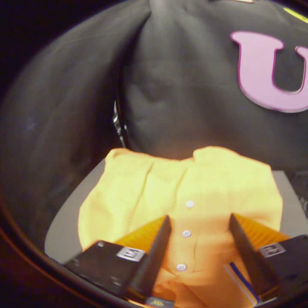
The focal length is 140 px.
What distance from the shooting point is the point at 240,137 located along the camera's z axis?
1.327 ft

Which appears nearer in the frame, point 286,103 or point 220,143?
point 286,103

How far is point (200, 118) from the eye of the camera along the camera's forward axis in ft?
1.414

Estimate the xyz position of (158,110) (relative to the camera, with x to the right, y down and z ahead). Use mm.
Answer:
(9, -172, 471)

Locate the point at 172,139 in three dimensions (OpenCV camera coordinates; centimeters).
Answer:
(6.6, -5.9, 51.9)

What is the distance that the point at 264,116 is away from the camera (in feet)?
1.068

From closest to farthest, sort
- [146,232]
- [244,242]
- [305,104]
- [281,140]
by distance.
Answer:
1. [244,242]
2. [146,232]
3. [305,104]
4. [281,140]

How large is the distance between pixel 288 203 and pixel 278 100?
364mm

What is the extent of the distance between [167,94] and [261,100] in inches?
11.99

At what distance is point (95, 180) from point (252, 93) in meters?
0.516

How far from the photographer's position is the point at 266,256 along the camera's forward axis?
3.5 centimetres

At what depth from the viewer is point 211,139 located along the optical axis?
455mm

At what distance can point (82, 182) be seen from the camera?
1.079ft

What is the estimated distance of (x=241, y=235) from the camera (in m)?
0.076

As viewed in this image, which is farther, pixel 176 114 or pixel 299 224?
pixel 176 114

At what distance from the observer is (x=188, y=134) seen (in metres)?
0.480

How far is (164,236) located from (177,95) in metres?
0.438
